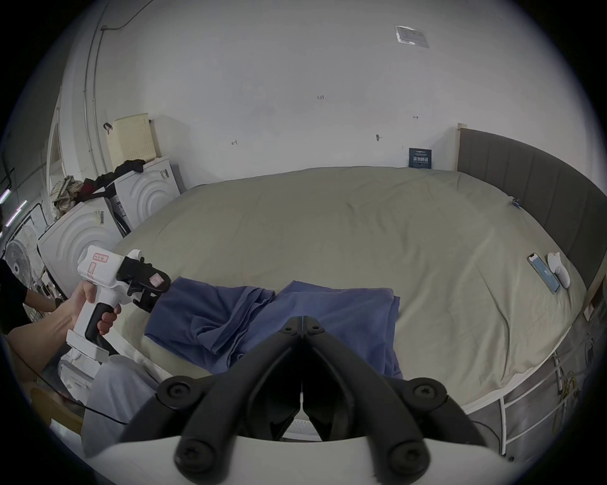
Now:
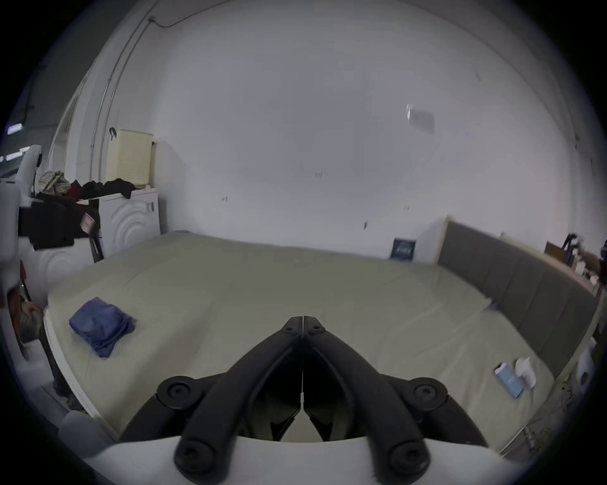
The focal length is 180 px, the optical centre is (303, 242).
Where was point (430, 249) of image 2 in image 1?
[446, 156]
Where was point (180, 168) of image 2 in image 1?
[183, 130]
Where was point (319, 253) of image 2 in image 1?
[336, 169]
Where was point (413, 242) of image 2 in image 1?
[428, 151]
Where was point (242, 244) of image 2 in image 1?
[261, 177]
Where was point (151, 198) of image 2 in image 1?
[163, 166]
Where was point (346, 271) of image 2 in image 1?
[365, 177]
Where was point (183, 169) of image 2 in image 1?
[187, 130]
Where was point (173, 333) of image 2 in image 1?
[208, 249]
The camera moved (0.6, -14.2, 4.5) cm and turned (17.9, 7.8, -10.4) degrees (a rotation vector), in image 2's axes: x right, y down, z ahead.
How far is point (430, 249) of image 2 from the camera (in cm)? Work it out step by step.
In image 1: (446, 156)
Lens distortion: too large to triangulate
Depth: about 111.1 cm
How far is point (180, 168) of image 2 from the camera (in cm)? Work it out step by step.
In image 1: (183, 130)
Lens distortion: too large to triangulate
Depth: about 115.3 cm
